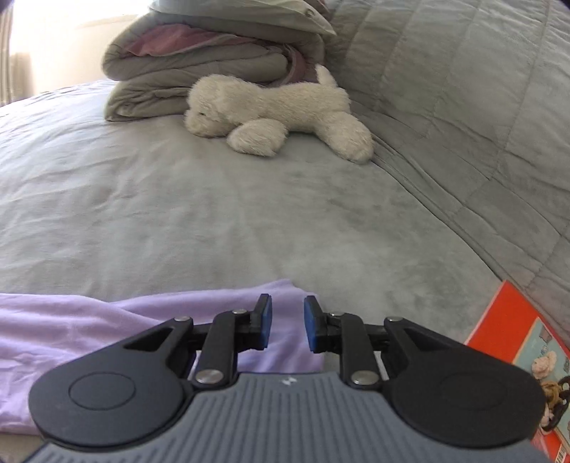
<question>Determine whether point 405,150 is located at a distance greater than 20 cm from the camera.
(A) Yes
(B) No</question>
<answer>A</answer>
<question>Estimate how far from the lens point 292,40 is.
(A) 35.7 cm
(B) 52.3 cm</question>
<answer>B</answer>
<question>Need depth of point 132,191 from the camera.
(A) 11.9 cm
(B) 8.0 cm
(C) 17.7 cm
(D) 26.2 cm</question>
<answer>D</answer>
